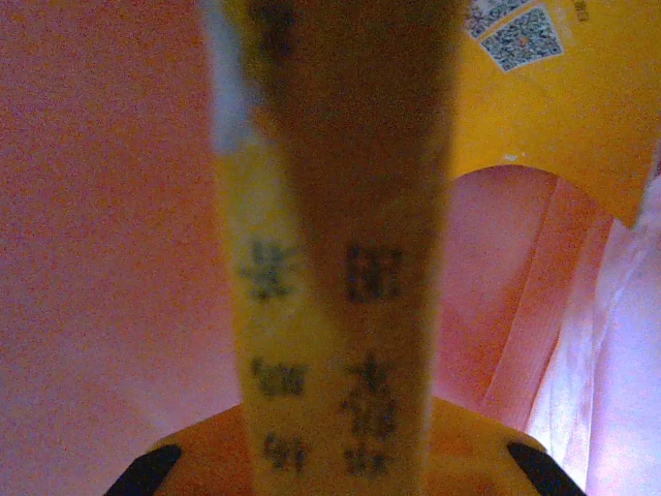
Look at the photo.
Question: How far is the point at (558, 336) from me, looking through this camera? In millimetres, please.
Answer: 176 millimetres

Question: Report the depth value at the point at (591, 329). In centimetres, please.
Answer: 15.7 centimetres

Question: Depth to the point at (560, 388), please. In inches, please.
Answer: 7.1 inches

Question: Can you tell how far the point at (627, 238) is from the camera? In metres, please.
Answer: 0.134 metres

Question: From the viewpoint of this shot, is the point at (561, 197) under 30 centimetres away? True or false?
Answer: true

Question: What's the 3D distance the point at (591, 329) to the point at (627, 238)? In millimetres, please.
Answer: 42 millimetres

